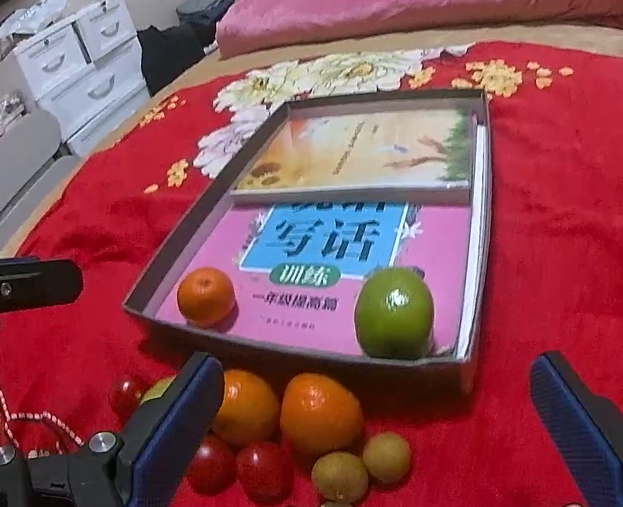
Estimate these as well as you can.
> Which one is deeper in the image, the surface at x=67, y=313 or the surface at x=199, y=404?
surface at x=67, y=313
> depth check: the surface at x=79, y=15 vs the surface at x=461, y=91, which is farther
surface at x=79, y=15
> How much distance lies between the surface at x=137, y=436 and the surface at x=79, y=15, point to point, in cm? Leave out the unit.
167
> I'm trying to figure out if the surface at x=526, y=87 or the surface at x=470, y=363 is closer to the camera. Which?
surface at x=470, y=363
